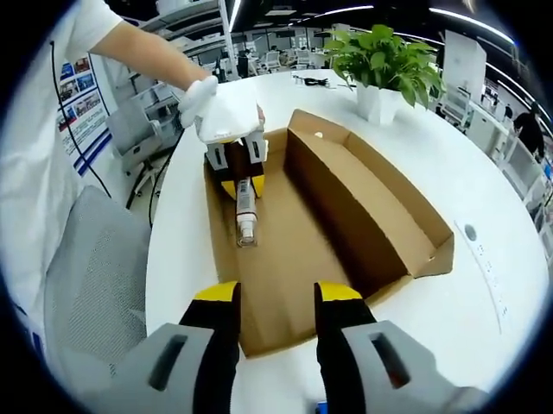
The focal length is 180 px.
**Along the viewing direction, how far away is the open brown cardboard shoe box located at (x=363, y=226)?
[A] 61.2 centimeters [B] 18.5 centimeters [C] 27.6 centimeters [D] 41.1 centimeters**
B

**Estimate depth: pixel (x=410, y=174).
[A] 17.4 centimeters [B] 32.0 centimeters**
B

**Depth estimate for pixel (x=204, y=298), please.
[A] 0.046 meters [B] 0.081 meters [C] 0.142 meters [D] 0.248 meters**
B

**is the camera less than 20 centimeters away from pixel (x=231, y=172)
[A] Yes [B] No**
B

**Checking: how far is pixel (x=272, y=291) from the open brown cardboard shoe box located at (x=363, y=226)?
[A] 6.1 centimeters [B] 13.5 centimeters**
B

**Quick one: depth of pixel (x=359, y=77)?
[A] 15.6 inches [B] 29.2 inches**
A

